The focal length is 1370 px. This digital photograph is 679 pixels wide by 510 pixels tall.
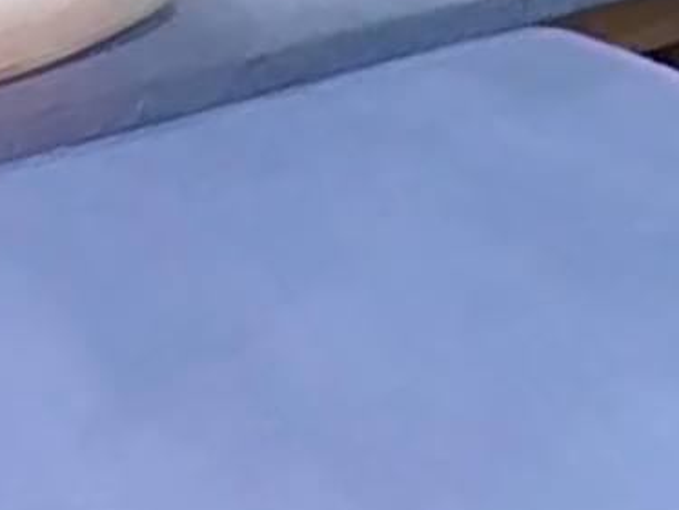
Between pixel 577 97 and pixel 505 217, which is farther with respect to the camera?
pixel 577 97

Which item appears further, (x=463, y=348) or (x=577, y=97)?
(x=577, y=97)

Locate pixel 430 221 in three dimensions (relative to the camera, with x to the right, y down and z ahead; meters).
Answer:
(0.053, -0.020, 0.818)

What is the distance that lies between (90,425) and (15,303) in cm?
11.2

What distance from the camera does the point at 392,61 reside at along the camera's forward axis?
3.487 feet

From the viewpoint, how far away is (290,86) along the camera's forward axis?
3.327 ft

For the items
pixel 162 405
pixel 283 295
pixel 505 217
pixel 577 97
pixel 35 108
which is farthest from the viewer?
pixel 577 97

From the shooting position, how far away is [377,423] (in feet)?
2.15

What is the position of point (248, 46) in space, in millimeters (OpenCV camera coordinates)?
(-67, -154, 1013)

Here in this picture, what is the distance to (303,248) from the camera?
777 mm

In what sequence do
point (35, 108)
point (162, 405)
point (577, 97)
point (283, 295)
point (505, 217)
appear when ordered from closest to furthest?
point (162, 405), point (283, 295), point (505, 217), point (35, 108), point (577, 97)

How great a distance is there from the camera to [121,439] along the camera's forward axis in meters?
0.65

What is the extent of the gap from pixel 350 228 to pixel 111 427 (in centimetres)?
20.9

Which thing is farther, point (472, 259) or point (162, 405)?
point (472, 259)

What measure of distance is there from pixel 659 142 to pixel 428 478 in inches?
16.48

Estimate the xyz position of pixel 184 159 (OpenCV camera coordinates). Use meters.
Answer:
(-0.101, -0.062, 0.891)

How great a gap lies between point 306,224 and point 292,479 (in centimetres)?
20.8

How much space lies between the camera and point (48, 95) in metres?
0.94

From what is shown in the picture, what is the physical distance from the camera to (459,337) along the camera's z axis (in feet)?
2.35

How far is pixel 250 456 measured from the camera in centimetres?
64.2

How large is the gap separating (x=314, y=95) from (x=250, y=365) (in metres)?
0.36

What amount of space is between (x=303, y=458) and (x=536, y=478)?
0.10 metres

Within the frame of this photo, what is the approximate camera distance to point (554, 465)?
63.8 cm
